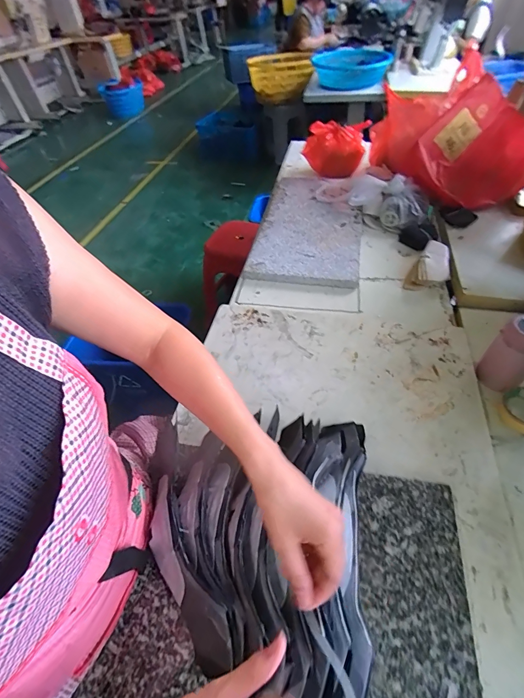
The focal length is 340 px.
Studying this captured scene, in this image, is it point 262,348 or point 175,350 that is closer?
point 175,350

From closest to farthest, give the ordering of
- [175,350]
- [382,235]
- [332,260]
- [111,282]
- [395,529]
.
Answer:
[111,282]
[175,350]
[395,529]
[332,260]
[382,235]

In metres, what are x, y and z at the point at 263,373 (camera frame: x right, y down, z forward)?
(0.005, 0.046, 0.653)

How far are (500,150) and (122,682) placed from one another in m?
1.34

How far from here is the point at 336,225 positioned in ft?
3.26

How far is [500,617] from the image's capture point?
0.40m

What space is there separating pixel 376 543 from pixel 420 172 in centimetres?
102.7

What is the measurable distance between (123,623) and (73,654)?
76 millimetres

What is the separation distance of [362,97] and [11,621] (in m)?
2.66

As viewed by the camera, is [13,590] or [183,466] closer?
[13,590]

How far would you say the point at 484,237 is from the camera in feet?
2.89

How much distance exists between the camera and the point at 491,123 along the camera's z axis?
0.93m

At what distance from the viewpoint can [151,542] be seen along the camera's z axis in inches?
17.46

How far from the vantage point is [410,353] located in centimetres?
65.0

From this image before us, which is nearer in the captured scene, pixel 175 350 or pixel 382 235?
pixel 175 350

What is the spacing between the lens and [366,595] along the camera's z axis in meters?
0.41

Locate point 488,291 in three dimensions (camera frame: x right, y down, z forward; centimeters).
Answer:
(52.6, -13.6, 75.6)

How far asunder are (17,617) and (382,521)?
1.322 feet

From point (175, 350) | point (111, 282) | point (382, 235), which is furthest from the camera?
point (382, 235)

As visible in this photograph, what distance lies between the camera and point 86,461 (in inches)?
10.07

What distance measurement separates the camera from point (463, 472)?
19.61 inches

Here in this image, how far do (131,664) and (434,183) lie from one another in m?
1.23

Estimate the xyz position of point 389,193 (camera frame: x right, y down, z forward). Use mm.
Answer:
(388, -473, 995)
